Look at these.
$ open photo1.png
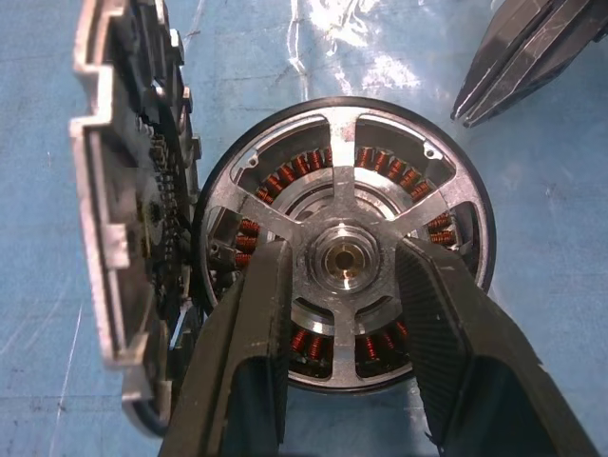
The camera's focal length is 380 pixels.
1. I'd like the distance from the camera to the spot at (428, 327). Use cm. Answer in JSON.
{"value_cm": 7.3}
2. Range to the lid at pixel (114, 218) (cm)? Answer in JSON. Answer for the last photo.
{"value_cm": 5.7}
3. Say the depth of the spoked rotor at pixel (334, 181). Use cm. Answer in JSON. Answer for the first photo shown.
{"value_cm": 10.0}
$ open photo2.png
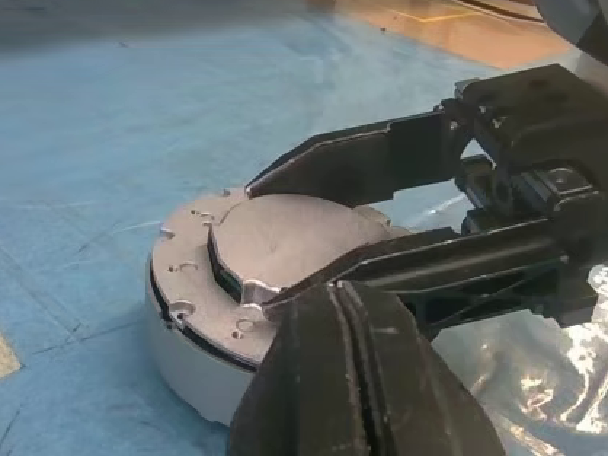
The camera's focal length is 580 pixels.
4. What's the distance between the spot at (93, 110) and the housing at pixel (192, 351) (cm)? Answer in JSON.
{"value_cm": 25.3}
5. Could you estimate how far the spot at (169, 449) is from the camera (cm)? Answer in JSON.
{"value_cm": 15.6}
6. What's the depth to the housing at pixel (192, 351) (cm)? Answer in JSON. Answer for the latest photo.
{"value_cm": 14.7}
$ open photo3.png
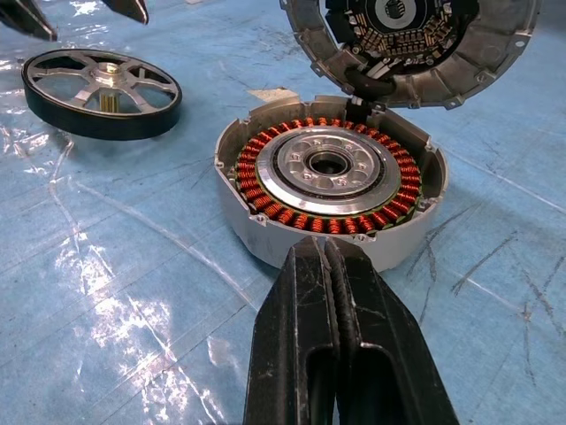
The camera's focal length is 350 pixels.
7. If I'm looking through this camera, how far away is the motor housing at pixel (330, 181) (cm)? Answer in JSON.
{"value_cm": 14.3}
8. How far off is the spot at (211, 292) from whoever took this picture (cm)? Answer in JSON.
{"value_cm": 14.0}
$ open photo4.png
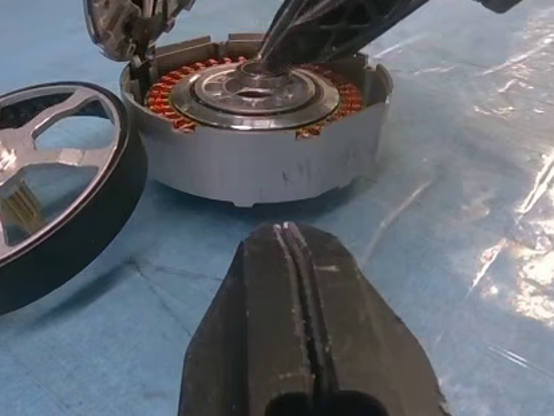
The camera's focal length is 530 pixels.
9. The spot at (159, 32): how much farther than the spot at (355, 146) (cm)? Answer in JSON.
{"value_cm": 3.1}
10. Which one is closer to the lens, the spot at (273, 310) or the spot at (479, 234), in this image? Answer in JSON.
{"value": "spot at (273, 310)"}
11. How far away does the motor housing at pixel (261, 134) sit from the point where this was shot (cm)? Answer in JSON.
{"value_cm": 15.0}
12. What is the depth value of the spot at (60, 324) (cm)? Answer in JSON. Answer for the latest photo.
{"value_cm": 13.0}
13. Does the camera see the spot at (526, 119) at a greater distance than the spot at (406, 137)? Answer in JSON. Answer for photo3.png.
{"value": true}
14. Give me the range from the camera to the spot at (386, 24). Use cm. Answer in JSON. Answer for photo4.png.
{"value_cm": 17.2}
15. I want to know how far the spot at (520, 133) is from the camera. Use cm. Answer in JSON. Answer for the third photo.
{"value_cm": 21.7}
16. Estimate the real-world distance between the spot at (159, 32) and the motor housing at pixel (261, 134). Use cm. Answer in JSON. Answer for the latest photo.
{"value_cm": 7.8}
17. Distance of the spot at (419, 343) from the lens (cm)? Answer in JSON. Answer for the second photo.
{"value_cm": 7.7}
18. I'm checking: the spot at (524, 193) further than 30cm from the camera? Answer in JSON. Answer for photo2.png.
{"value": false}
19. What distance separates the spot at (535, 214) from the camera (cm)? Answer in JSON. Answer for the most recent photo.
{"value_cm": 18.6}
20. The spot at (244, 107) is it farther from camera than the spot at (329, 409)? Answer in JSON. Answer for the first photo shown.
{"value": true}
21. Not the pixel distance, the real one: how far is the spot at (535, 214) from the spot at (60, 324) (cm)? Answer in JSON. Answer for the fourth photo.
{"value_cm": 15.6}
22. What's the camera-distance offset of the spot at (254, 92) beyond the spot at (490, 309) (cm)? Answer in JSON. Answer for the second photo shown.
{"value_cm": 28.9}
